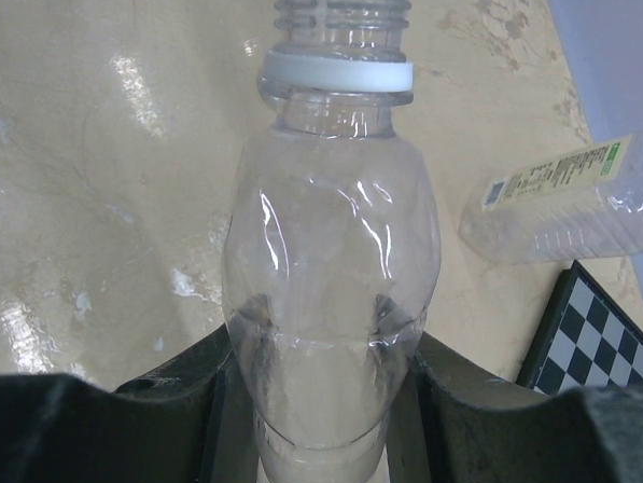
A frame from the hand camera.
* **camera-nearest of pixel 245,107 and pixel 67,329:** Pixel 67,329
* **camera-nearest of pixel 199,347 and pixel 192,339:** Pixel 199,347
* **camera-nearest of pixel 587,315 and pixel 156,93:** Pixel 156,93
